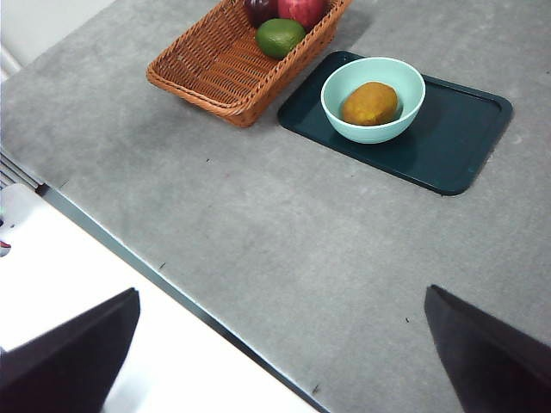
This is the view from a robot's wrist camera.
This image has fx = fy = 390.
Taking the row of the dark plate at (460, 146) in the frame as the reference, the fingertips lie below it.
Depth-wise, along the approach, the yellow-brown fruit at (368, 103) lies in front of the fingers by 36.8 centimeters.
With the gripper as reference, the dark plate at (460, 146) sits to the right.
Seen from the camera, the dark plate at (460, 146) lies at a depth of 46.0 centimeters.
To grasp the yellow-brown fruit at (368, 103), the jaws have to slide right.
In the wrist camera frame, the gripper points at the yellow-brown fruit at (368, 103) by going up.
